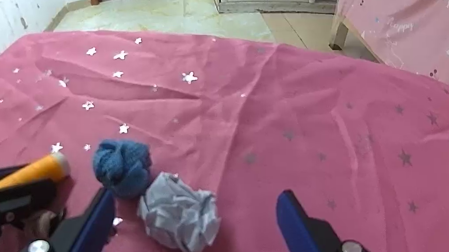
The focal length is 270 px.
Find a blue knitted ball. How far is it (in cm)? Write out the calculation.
Pixel: (122, 167)
Edge pixels: (122, 139), (122, 199)
Span in pixels = 199 - 139 = 60 px
True span ≈ 3.1 cm
Depth = focal length * true span / span in pixels = 270 * 3.1 / 60 = 13.9 cm
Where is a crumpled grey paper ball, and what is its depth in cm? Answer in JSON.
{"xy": [179, 219], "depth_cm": 11.8}
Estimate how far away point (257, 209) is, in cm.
14.0
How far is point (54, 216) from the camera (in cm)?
12.7
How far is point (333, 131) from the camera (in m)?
0.17
